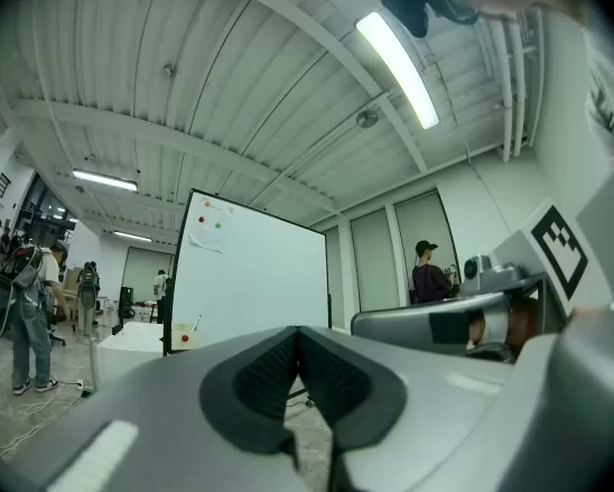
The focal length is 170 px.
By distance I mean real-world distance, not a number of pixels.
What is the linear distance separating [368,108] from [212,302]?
185.4 cm

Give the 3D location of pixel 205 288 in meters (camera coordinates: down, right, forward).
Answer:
(0.218, -0.517, 0.769)

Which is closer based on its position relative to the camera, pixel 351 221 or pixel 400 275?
pixel 400 275

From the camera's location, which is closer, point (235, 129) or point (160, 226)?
point (235, 129)

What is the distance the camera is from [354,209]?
3025 mm

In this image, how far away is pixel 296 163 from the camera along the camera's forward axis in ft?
6.060

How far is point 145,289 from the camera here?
3358 millimetres

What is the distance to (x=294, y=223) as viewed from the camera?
4.334 feet

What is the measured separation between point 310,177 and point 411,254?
1.893 m

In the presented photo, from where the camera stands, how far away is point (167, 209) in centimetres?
267.1

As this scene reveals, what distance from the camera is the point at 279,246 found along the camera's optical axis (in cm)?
117.2

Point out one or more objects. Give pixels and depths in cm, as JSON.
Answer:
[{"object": "whiteboard", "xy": [256, 287], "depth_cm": 97.5}]

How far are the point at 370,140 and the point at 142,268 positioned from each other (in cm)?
575.0

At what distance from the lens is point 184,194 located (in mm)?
2522

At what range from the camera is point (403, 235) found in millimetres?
2428

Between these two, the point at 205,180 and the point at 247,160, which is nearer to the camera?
the point at 247,160

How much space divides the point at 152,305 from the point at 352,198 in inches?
209.78

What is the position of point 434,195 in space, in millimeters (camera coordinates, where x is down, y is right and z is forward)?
(-751, 1894, 2146)
